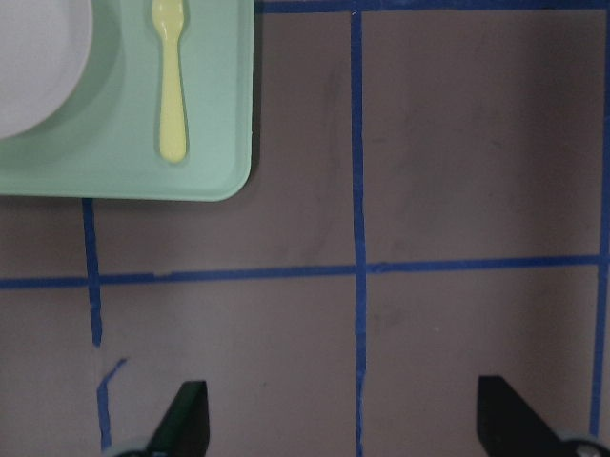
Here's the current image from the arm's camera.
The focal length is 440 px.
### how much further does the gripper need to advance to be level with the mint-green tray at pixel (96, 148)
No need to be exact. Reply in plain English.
Around 23 centimeters forward.

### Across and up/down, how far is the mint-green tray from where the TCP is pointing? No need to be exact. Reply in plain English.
Needs 19 centimeters left and 10 centimeters up to point at the mint-green tray.

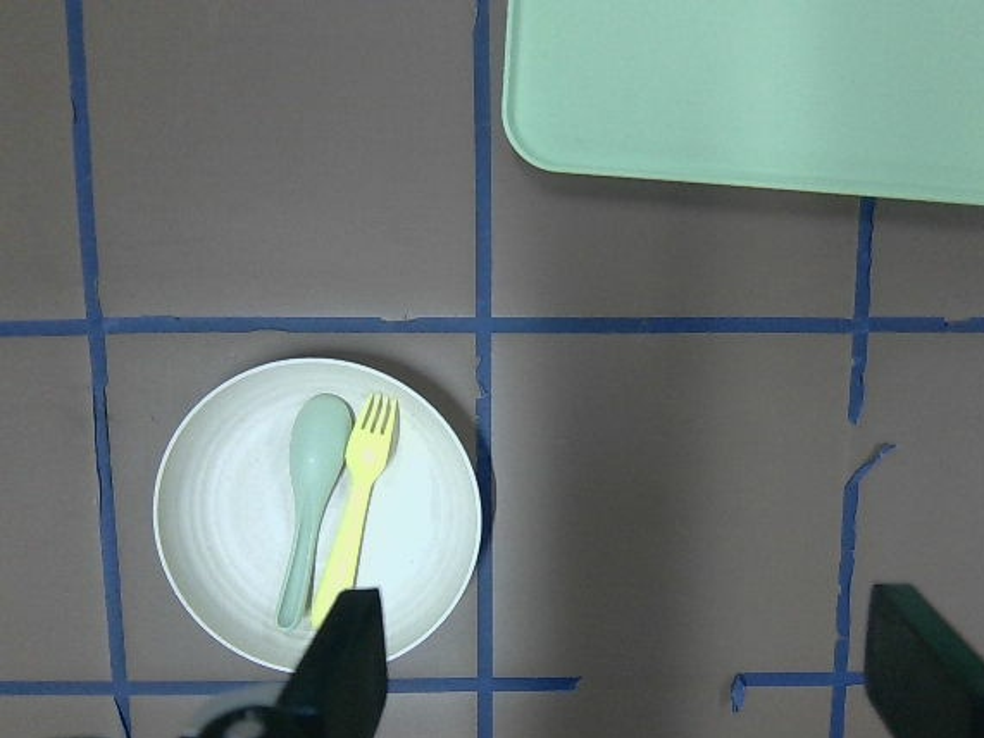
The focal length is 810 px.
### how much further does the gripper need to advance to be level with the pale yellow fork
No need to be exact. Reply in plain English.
Around 32 centimeters forward.

